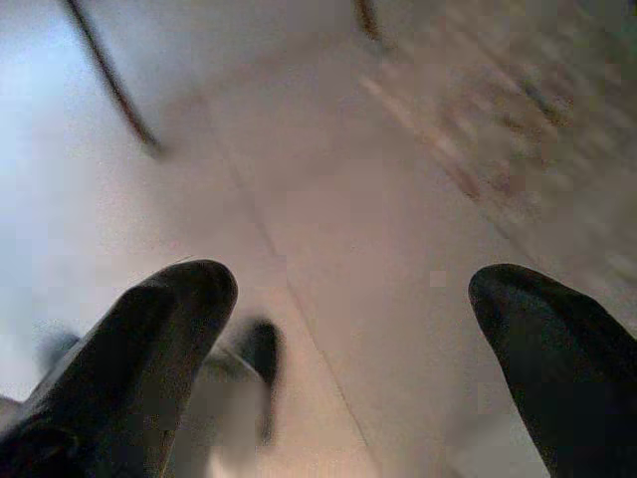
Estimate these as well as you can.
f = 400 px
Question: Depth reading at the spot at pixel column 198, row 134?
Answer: 67.0 centimeters

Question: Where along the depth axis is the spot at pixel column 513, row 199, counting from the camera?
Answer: 69.5 centimeters

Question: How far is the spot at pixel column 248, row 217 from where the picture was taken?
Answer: 65.9 centimeters

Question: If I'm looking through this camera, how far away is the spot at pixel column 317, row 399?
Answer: 63.2 centimeters

